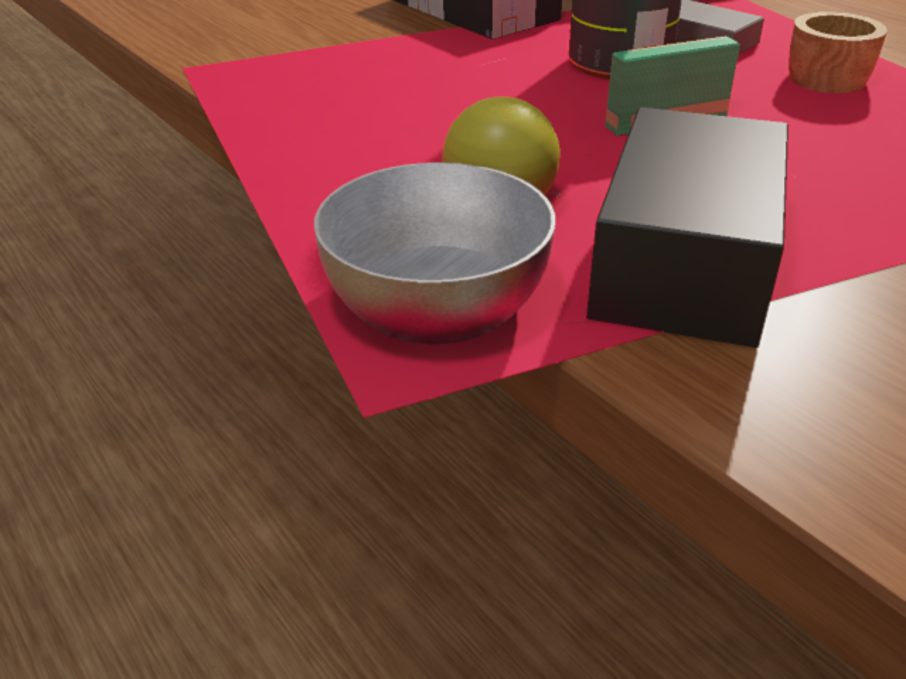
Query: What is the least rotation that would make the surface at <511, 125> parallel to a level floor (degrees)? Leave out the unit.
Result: 34
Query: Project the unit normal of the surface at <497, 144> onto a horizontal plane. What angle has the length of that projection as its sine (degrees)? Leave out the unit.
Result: 53
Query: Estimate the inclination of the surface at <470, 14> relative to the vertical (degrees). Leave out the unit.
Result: 0
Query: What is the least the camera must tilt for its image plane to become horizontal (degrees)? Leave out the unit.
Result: 53
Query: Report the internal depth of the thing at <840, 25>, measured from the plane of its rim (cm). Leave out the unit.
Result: 2
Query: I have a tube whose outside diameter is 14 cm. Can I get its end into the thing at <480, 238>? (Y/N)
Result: N
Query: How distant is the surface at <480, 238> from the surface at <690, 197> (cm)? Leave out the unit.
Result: 7
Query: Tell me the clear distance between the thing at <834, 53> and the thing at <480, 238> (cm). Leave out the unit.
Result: 21
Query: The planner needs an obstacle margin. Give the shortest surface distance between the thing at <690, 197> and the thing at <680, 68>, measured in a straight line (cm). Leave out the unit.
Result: 5
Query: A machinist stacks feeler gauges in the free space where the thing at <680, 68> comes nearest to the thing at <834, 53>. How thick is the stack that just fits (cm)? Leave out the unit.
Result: 5
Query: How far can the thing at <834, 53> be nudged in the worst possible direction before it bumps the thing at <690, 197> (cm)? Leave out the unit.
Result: 13
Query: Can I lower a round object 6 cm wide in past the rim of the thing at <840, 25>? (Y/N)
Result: N
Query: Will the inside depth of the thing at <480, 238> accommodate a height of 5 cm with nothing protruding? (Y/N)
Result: N
